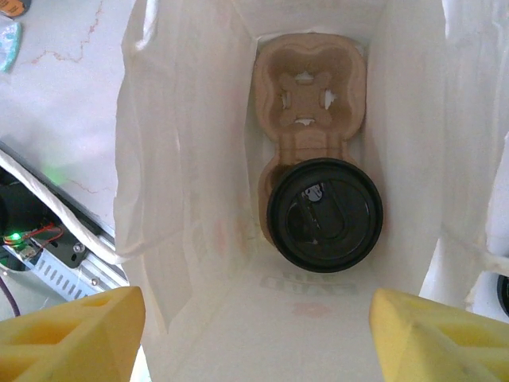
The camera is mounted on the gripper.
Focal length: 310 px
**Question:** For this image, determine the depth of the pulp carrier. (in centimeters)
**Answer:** About 34.0 cm from the camera.

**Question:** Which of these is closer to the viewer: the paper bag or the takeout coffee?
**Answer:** The closer one is the paper bag.

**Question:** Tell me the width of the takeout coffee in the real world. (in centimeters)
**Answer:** Looks like 8.4 cm.

